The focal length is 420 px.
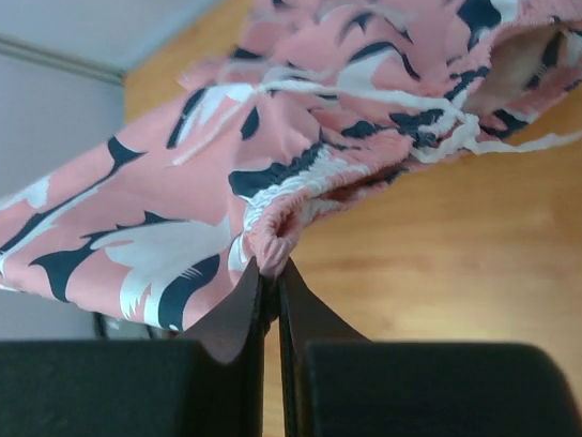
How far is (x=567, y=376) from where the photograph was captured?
32.8 cm

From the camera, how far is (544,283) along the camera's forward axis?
13.39 inches

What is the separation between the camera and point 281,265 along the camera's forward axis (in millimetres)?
130

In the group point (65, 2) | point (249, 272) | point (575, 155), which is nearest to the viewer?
point (249, 272)

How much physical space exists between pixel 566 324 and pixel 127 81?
873mm

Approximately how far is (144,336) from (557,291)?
55.4 centimetres

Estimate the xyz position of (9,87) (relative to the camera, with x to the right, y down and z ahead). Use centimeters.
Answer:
(-55.3, -25.7, 77.9)

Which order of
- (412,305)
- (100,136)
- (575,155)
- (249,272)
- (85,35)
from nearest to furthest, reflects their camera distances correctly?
(249,272) < (575,155) < (412,305) < (85,35) < (100,136)

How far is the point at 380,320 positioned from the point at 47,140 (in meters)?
0.749

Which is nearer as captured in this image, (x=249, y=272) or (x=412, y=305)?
(x=249, y=272)

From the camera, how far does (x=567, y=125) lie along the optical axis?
0.331 m

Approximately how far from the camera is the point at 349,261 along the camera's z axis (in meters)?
0.470

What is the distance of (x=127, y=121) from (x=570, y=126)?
0.791 meters

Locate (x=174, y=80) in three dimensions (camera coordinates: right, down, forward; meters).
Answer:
(-0.211, -0.251, 0.740)

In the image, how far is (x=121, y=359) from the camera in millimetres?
32

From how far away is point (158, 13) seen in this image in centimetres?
73.2

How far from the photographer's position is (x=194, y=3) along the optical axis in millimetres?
701

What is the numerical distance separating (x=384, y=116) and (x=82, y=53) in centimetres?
84.3

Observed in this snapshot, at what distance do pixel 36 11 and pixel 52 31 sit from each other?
0.202 ft

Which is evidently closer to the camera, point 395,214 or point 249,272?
point 249,272

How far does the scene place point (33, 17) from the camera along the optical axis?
0.716 meters

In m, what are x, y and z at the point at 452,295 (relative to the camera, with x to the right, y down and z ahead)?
(0.149, 0.071, 0.391)
